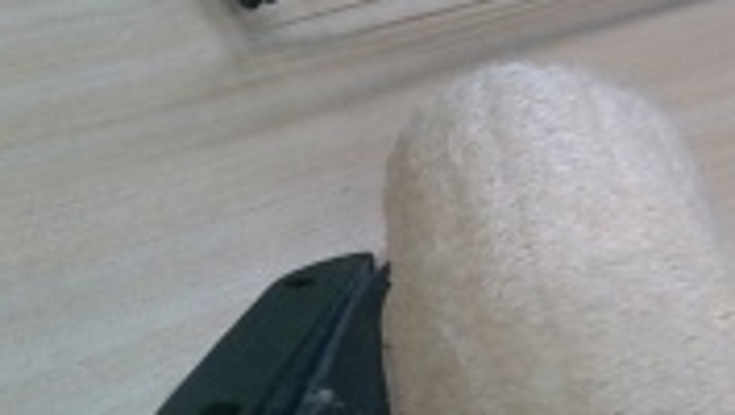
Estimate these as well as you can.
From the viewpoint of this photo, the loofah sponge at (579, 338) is 4.8 in away.
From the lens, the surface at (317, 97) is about 8.2 in away.
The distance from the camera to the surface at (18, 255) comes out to 6.8 in.
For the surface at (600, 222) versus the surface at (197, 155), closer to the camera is the surface at (600, 222).
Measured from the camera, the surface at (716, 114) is 9.6 in away.
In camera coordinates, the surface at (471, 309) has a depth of 5.2 in.
